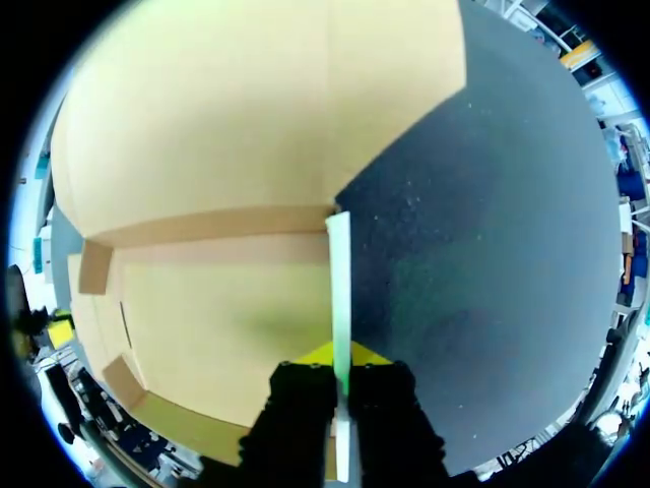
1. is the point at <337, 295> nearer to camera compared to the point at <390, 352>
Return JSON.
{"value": true}
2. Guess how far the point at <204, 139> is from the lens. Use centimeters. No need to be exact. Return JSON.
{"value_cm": 10}
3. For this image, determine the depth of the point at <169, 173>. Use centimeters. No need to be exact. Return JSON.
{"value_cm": 10}
